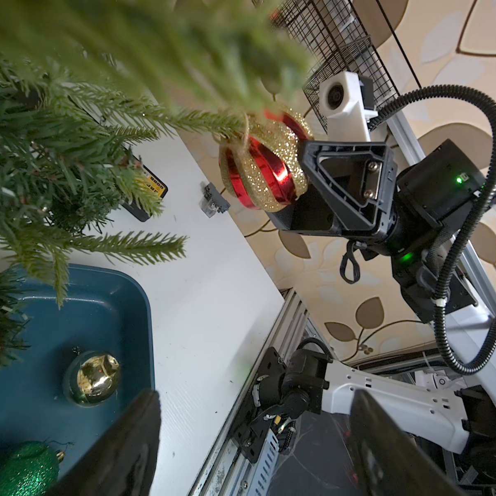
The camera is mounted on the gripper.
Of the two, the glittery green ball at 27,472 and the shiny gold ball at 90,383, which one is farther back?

the shiny gold ball

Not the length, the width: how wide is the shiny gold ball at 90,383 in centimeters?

5.6 cm

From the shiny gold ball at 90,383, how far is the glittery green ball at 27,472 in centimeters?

8.0 cm

